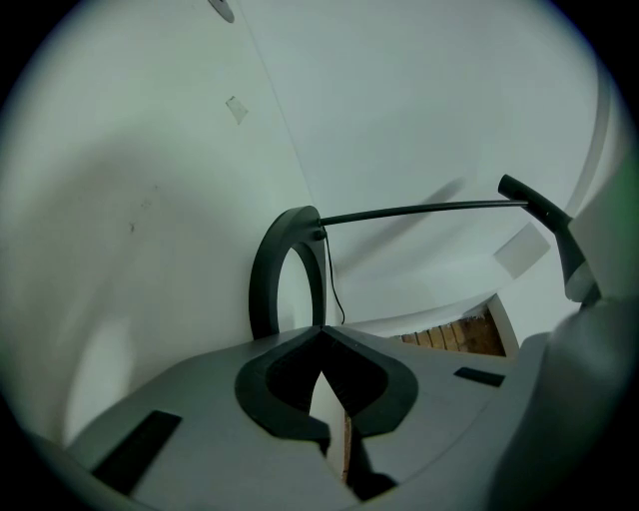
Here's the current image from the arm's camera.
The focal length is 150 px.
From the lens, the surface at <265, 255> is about nine centimetres away.
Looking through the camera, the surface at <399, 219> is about thirty-two centimetres away.
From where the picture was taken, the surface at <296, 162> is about twenty-two centimetres away.
